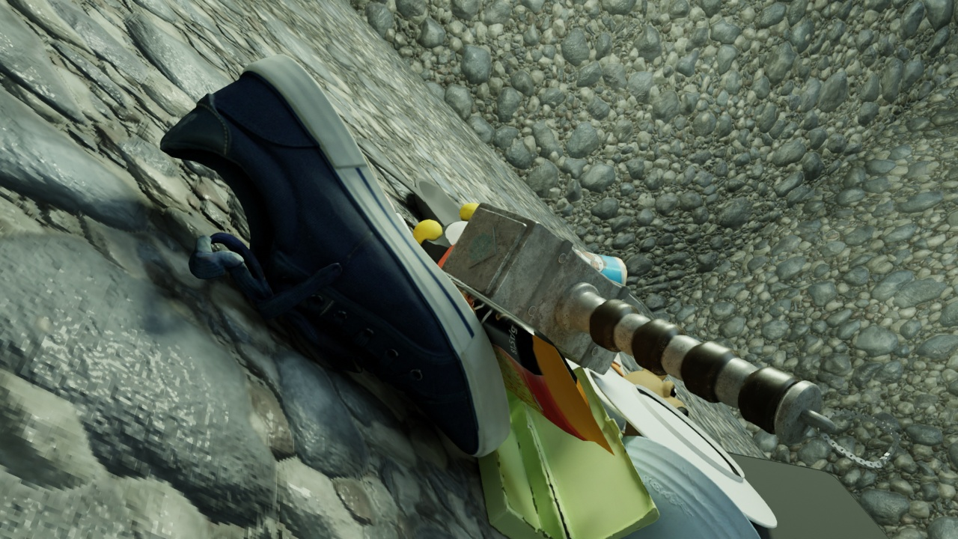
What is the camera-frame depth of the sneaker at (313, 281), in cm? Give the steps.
Edges: (229, 83), (485, 455)
Real size across the line of sight ≈ 28.2 cm
Apparent size = √((485 − 229)² + (455 − 83)²) = 452 px
Focal length ≈ 690 px
Distance from the camera = focal length × real size / apparent size = 690 × 28.2 / 452 = 43.0 cm
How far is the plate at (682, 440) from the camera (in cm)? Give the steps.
Edges: (589, 375), (775, 516)
Real size across the line of sight ≈ 21.5 cm
Apparent size = √((775 − 589)² + (516 − 375)²) = 233 px
Distance from the camera = focal length × real size / apparent size = 690 × 21.5 / 233 = 63.7 cm
